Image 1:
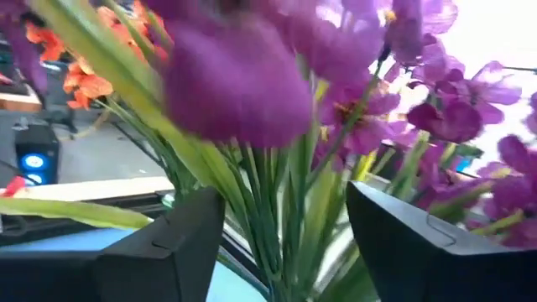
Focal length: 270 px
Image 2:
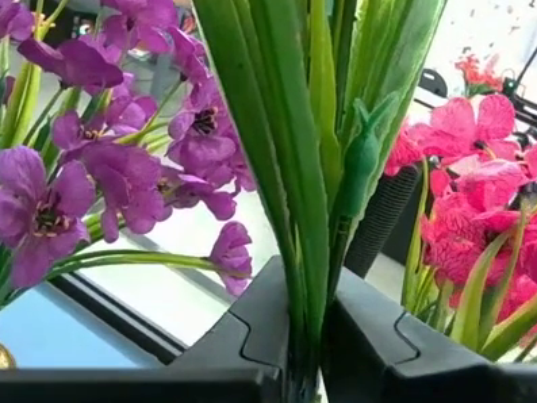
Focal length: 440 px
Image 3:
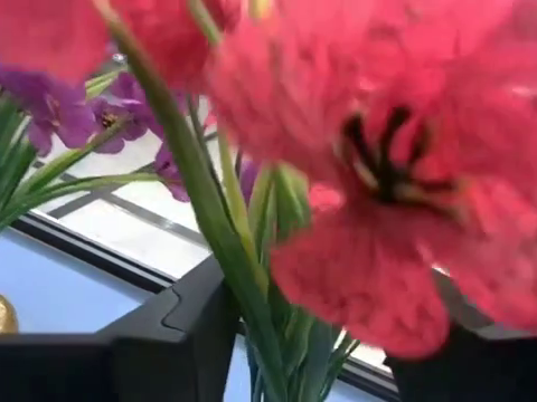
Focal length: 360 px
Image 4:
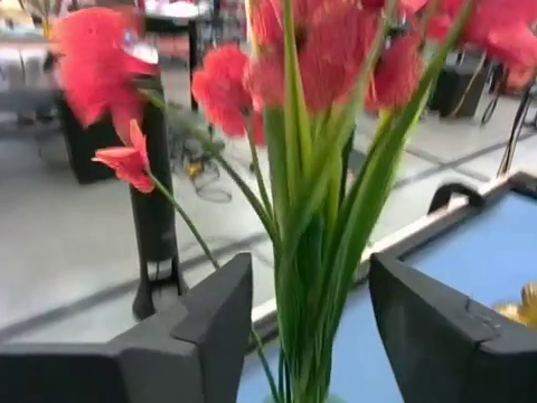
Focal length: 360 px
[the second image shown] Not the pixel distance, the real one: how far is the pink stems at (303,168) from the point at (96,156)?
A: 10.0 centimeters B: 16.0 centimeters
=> A
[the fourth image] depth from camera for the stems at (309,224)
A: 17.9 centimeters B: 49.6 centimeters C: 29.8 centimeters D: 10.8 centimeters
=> D
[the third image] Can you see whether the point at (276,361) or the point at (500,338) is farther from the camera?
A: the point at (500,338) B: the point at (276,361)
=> B
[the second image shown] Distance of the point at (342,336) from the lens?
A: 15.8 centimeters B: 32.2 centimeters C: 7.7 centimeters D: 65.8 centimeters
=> C
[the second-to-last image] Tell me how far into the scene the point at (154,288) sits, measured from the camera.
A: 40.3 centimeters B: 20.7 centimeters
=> A
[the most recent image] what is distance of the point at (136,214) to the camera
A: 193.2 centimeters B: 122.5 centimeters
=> B
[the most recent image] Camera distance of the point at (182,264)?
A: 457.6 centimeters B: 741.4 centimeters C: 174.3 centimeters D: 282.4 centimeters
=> C
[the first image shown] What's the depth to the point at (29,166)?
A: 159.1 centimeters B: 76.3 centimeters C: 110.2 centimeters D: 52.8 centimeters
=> A
